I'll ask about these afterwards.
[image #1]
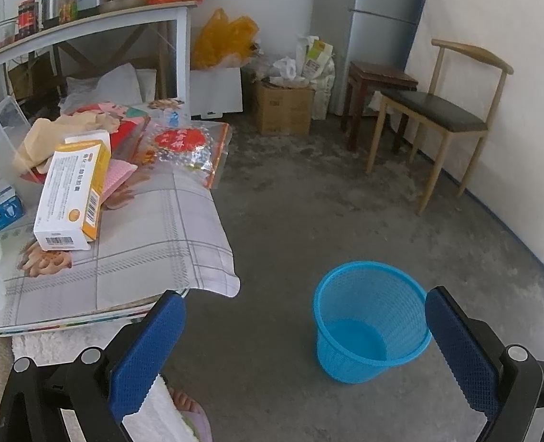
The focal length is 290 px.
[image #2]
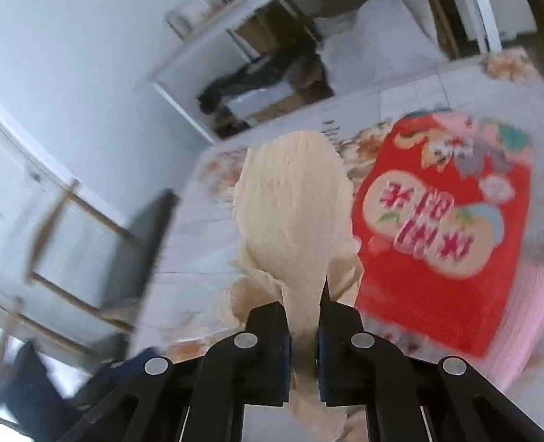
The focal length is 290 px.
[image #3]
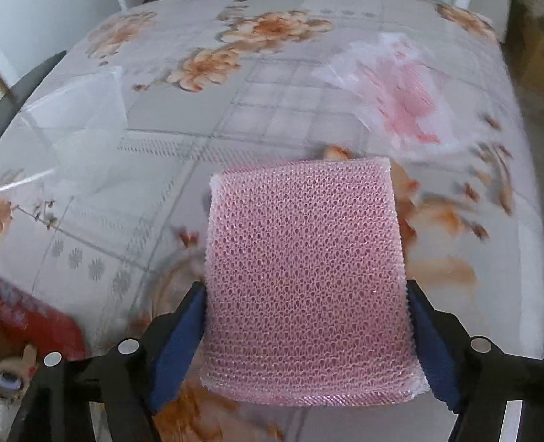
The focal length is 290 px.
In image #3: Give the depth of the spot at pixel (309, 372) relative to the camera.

4 inches.

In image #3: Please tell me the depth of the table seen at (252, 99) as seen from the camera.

8 inches.

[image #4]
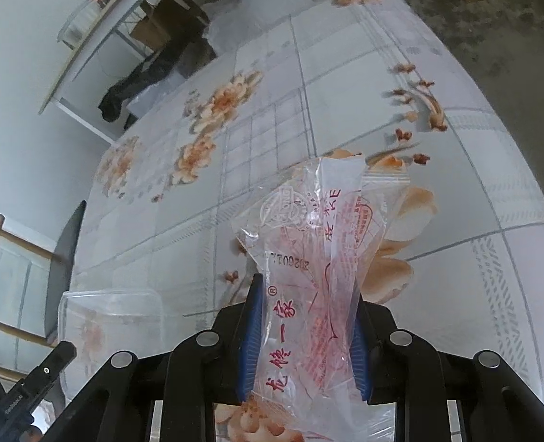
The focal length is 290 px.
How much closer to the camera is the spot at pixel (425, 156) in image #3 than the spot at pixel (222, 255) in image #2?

9 inches.

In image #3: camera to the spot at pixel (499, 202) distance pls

5 inches.

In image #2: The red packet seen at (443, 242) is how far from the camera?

6 inches.

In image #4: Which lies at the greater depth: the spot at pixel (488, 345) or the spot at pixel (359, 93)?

The spot at pixel (359, 93).

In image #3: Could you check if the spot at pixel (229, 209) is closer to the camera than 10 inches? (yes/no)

Yes.

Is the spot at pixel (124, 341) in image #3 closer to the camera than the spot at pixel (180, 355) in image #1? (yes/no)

Yes.

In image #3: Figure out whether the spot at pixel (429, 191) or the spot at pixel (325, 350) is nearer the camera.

The spot at pixel (325, 350).

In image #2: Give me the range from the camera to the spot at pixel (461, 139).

8 inches.

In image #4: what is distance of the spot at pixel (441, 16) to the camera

31 inches.

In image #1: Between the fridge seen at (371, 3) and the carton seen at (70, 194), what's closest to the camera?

The carton.

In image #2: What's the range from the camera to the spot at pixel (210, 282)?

15 inches.

